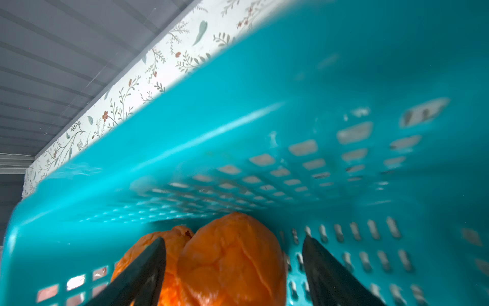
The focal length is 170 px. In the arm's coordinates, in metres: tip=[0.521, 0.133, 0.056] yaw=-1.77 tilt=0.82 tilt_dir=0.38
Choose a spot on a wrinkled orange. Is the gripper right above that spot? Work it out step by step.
Wrinkled orange: pixel (230, 259)
Where the gripper would land: (238, 248)
Error right in the picture ≈ 0.002 m
Error up in the picture ≈ -0.002 m
Picture right, in the arm's axes = (cos(yaw), sin(yaw)) = (cos(-1.77), sin(-1.77)) = (-0.198, -0.980)
Picture up, in the arm's axes = (-sin(yaw), cos(yaw)) = (0.980, -0.198)
Move = error right × picture right + error up × picture up = 0.002 × (-0.198, -0.980) + (-0.002) × (0.980, -0.198) = (-0.002, -0.002) m
Target = tip + move = (0.521, 0.133) + (-0.002, -0.002) = (0.519, 0.131) m
Length of the move = √((-0.002)² + (-0.002)²) = 0.003 m
Lined up (within 0.02 m)? 0.003 < 0.02, so yes
